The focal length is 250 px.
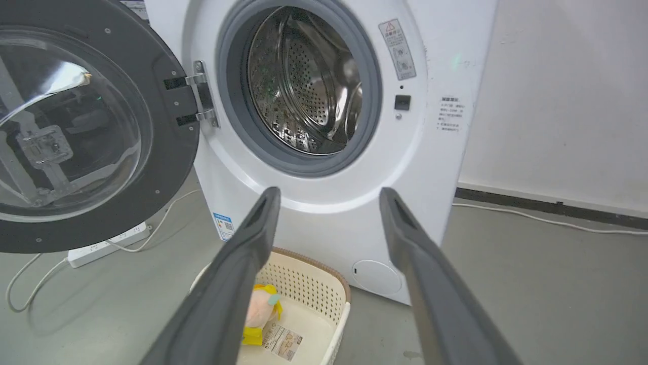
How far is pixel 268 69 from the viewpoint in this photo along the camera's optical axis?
1.982 feet

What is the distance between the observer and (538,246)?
2.399 feet

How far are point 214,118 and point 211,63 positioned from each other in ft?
0.387

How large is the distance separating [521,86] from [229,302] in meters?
0.940

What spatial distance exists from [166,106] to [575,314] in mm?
1005

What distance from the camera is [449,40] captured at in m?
0.301

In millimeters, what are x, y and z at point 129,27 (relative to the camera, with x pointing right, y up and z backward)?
(-328, 257, -404)

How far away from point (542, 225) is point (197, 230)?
118.4 centimetres

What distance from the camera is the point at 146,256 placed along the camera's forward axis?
2.609 feet

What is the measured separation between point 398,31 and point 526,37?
0.585 metres

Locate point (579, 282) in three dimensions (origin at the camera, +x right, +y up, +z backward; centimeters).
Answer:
(66.5, -26.9, -61.1)

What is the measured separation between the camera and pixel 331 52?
2.426 feet

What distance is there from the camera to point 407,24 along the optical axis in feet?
1.055

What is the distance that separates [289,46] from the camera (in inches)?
25.16

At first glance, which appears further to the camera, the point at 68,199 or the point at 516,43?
the point at 516,43

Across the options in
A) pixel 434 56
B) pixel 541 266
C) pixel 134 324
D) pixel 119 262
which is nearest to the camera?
pixel 434 56

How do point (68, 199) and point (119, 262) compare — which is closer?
point (68, 199)

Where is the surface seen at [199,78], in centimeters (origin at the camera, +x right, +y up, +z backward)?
(-25.6, 20.8, -51.0)

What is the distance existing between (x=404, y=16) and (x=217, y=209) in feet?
2.070

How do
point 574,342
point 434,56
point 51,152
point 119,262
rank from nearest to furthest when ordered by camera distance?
point 434,56
point 51,152
point 574,342
point 119,262

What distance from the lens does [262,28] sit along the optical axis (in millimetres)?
492

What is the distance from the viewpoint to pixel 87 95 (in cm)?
38.5
